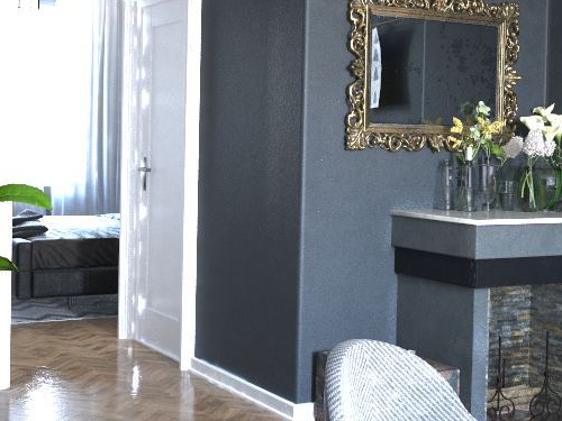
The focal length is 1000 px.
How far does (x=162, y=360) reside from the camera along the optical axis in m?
5.82

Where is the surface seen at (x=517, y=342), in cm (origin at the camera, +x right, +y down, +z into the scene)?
(123, 69, 526)

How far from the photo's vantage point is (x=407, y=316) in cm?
483

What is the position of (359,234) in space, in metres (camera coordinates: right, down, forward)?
(0.37, 0.11, 4.76)

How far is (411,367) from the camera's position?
248cm

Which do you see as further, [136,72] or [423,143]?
[136,72]

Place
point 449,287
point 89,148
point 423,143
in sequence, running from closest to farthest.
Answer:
point 449,287
point 423,143
point 89,148

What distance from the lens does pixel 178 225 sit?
5.84 meters

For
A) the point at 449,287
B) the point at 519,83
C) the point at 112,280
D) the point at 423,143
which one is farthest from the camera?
the point at 112,280

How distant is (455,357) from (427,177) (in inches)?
36.2

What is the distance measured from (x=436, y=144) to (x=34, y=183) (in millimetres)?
5687

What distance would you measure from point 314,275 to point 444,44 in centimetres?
133

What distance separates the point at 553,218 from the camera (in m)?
4.54

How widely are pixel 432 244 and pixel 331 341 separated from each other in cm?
66

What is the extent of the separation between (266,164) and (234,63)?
0.63 metres

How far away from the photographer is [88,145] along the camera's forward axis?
995 centimetres

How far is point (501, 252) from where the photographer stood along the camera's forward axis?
14.5 ft

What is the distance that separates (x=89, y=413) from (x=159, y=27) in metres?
2.49

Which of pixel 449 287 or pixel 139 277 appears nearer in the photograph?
pixel 449 287

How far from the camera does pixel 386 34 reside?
4.74 m

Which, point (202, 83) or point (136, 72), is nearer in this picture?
point (202, 83)

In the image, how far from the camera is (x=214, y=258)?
17.6ft

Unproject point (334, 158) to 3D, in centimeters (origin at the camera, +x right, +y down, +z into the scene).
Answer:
(25, -24, 466)
